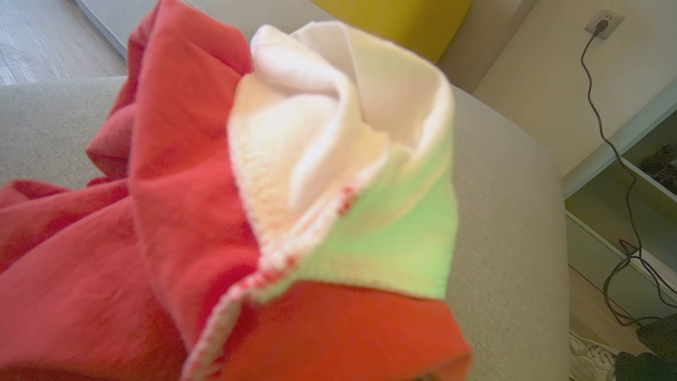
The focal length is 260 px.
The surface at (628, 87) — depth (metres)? about 0.658 m
